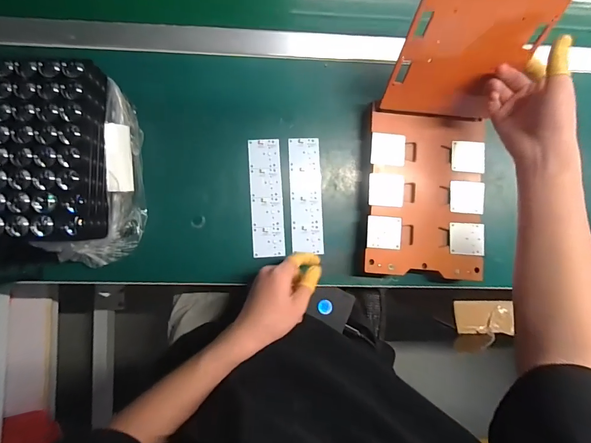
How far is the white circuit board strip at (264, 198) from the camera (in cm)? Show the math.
Edge pixels: (263, 139), (269, 257)
True size ≈ 17.9 cm
Size in pixels = sqrt((269 - 263)^2 + (257 - 139)^2) = 118 px
Focal length ≈ 330 px
Depth = focal length * true size / size in pixels = 330 * 17.9 / 118 = 50.1 cm
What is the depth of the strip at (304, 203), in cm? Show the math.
Edge pixels: (304, 138), (307, 252)
True size ≈ 17.4 cm
Size in pixels = sqrt((307 - 304)^2 + (252 - 138)^2) = 114 px
Depth = focal length * true size / size in pixels = 330 * 17.4 / 114 = 50.4 cm
